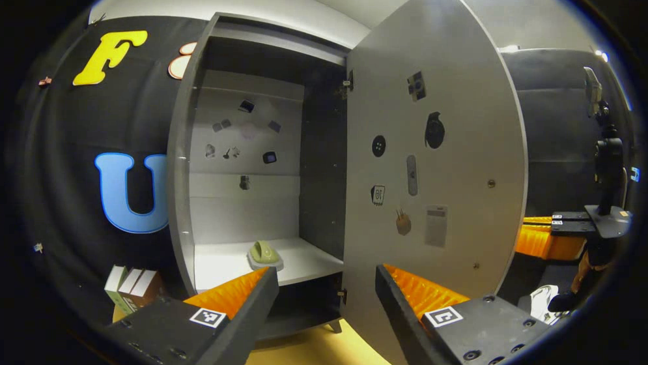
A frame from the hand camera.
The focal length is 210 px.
The distance from the surface at [368, 120] to the surface at [330, 106] is one hundred seventy-seven millimetres.
The camera depth at the surface at [217, 109] is five hundred forty-five millimetres.
In camera coordinates, the surface at [368, 120] has a depth of three hundred ninety-three millimetres.
The depth of the surface at [330, 106] is five hundred twenty-seven millimetres.
The surface at [387, 61] and the surface at [322, 75] sit about two hundred fifty-two millimetres from each other.
In the depth comparison of the surface at [387, 61] and the surface at [241, 132], the closer one is the surface at [387, 61].
From the look of it, the surface at [322, 75] is five hundred thirty millimetres from the camera.
